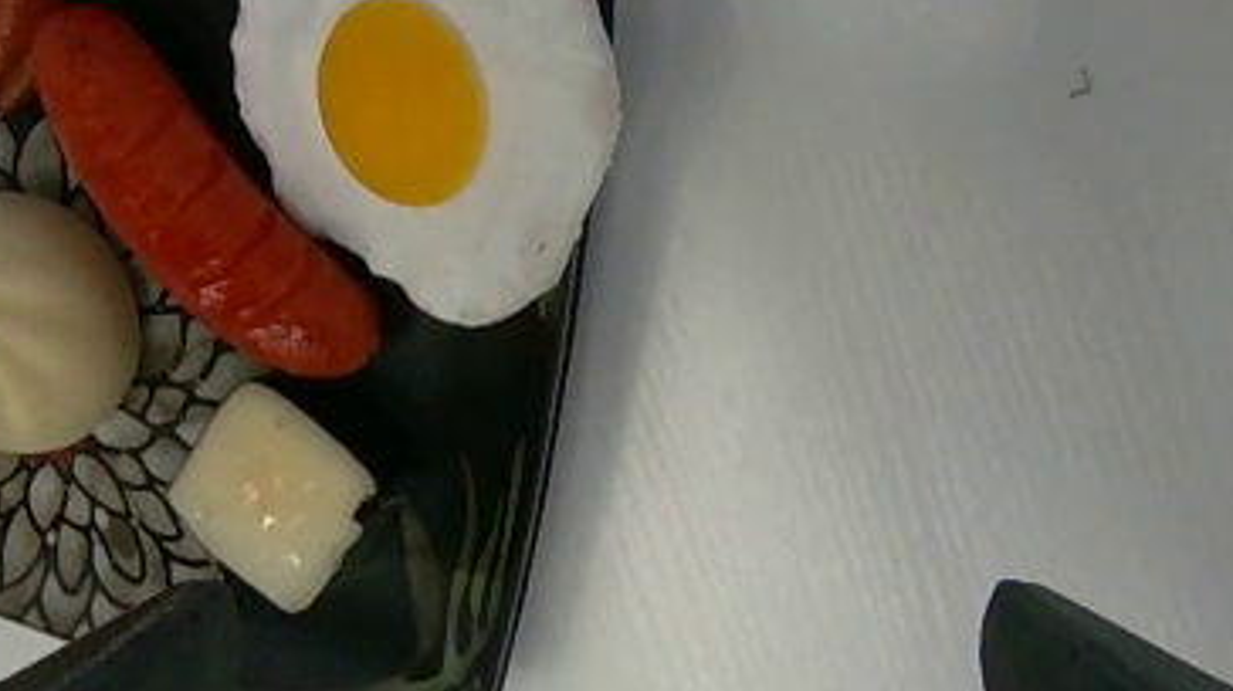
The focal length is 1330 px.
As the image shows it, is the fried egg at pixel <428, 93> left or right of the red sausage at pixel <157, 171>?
Right

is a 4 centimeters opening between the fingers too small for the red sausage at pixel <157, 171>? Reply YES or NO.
NO

